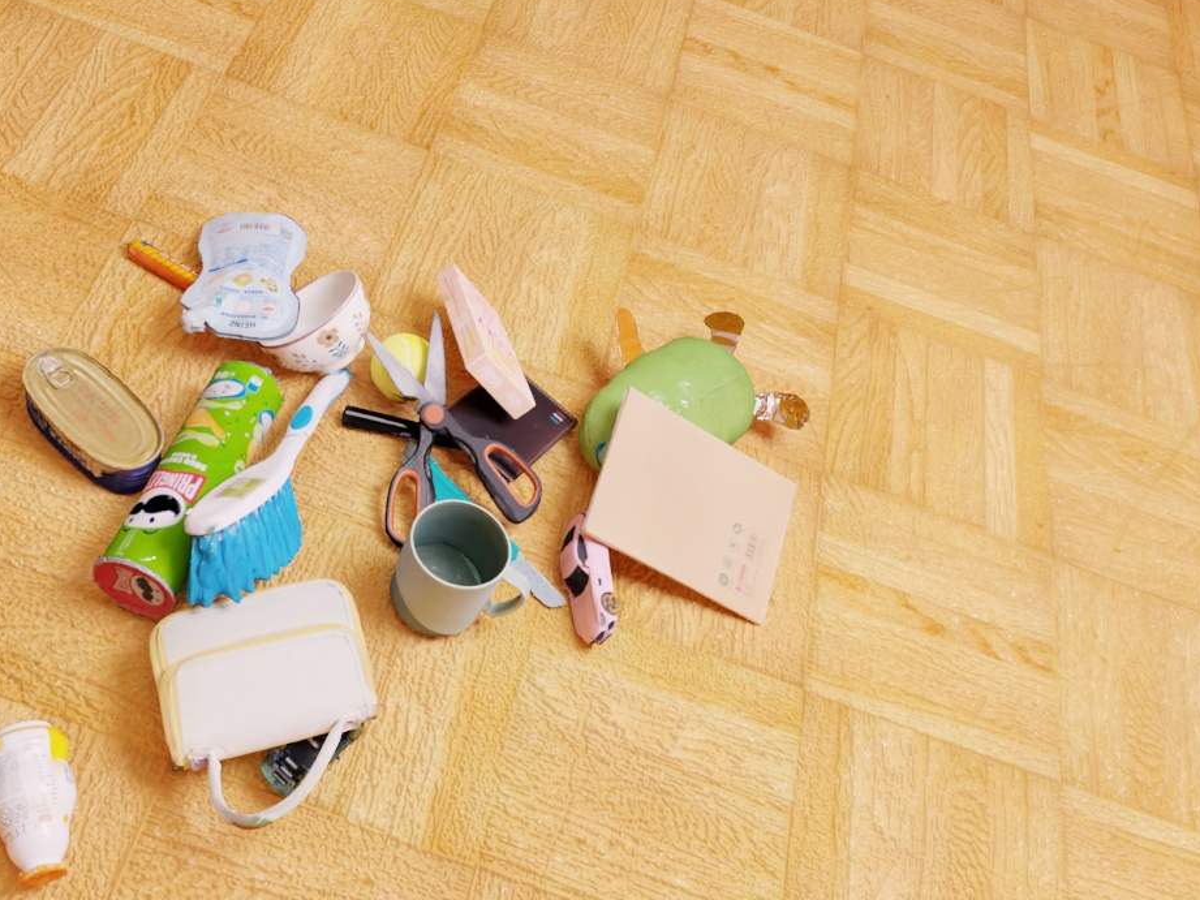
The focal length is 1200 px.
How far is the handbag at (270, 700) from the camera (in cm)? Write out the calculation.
Edge pixels: (223, 601), (275, 821)
Real size ≈ 17.0 cm
Size in the image = √((275 - 223)² + (821 - 601)²) = 226 px
Distance from the camera = focal length × real size / size in the image = 1200 × 17.0 / 226 = 90.3 cm
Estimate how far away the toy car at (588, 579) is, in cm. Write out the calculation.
Edge pixels: (577, 514), (598, 644)
Real size ≈ 11.7 cm
Size in the image = √((598 - 577)² + (644 - 514)²) = 132 px
Distance from the camera = focal length × real size / size in the image = 1200 × 11.7 / 132 = 106.4 cm
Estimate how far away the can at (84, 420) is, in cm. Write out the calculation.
Edge pixels: (27, 359), (148, 480)
Real size ≈ 14.9 cm
Size in the image = √((148 - 27)² + (480 - 359)²) = 171 px
Distance from the camera = focal length × real size / size in the image = 1200 × 14.9 / 171 = 104.6 cm
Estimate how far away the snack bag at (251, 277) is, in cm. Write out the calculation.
Edge pixels: (244, 212), (244, 340)
Real size ≈ 12.2 cm
Size in the image = 340 - 212 = 128 px
Distance from the camera = focal length × real size / size in the image = 1200 × 12.2 / 128 = 114.4 cm
